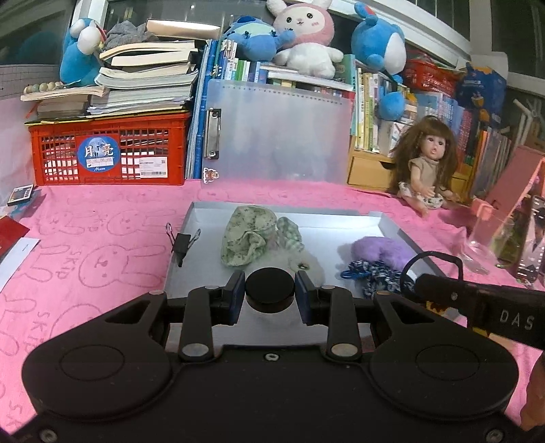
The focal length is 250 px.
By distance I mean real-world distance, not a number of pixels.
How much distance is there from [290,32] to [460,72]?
597 millimetres

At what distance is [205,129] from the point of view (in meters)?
0.448

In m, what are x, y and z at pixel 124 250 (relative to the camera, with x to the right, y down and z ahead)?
(-0.180, 0.043, 0.271)

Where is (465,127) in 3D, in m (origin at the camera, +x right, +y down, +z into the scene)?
(0.659, -0.295, 0.637)

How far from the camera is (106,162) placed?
43.5 centimetres

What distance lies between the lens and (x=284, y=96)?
492 mm

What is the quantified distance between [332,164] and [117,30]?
57.5cm

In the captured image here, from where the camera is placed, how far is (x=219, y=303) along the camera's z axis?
0.097 meters

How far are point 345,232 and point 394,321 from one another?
1.026 ft

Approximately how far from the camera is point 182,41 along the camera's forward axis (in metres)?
0.367

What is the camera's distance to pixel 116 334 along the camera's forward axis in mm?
58

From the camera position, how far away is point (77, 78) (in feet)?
1.199

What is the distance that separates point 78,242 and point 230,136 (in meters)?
0.337

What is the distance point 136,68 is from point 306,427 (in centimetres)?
53.0

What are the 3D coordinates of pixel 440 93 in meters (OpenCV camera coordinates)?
(0.508, -0.366, 0.574)

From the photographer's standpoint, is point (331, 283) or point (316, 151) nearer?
point (331, 283)

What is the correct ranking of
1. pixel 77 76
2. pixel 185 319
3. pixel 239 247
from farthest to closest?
pixel 77 76
pixel 239 247
pixel 185 319

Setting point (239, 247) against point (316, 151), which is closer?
point (239, 247)

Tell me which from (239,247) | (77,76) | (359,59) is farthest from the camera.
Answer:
(359,59)

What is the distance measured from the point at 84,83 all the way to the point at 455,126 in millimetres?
1043

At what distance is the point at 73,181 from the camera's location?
0.427 m

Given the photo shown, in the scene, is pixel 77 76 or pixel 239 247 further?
pixel 77 76

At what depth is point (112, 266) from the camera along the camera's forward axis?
0.241 meters
